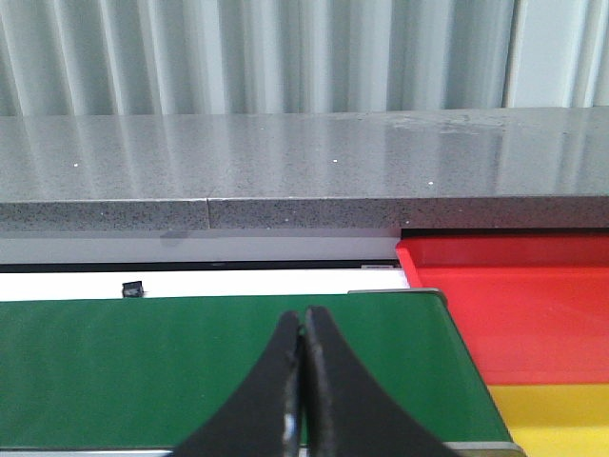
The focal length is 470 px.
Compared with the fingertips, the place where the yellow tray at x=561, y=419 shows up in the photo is lower.
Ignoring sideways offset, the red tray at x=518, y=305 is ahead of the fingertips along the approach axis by 12.5 inches.
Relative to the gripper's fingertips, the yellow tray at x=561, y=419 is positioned 7.0 inches right, 6.9 inches down and 6.4 inches forward.
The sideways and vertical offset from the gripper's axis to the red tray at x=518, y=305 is 8.4 inches right and 7.0 inches down.
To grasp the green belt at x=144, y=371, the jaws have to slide left.
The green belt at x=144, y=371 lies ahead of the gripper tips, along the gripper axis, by 5.8 inches.
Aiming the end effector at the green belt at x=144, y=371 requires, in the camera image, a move down.
